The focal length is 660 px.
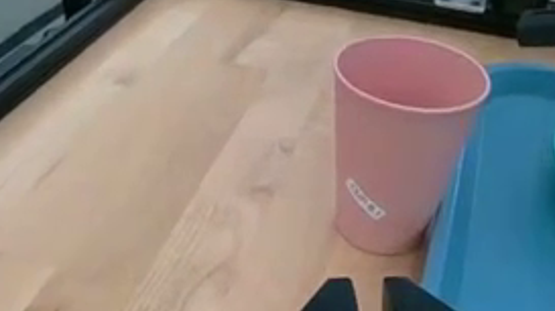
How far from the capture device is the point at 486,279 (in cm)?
36.7

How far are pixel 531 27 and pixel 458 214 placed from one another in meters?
0.120

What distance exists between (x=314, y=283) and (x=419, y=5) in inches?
15.30

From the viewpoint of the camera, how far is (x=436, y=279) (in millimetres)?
343

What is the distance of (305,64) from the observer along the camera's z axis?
1.875 feet

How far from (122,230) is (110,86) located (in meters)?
0.169

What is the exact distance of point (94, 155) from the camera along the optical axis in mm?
444

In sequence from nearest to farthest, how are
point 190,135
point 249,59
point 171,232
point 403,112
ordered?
point 403,112 < point 171,232 < point 190,135 < point 249,59

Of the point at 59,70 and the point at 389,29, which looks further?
the point at 389,29

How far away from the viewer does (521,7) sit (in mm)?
638

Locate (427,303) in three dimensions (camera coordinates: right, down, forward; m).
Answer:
(0.021, 0.021, 0.092)

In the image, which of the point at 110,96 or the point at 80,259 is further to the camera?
the point at 110,96

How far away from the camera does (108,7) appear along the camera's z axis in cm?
60.4

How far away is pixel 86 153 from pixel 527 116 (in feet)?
1.103

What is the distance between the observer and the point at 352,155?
34.7 centimetres

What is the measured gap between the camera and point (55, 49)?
53.2 cm

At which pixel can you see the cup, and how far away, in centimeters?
[403, 145], 32.9 centimeters

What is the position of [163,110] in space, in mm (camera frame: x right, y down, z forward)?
(-84, -33, 495)
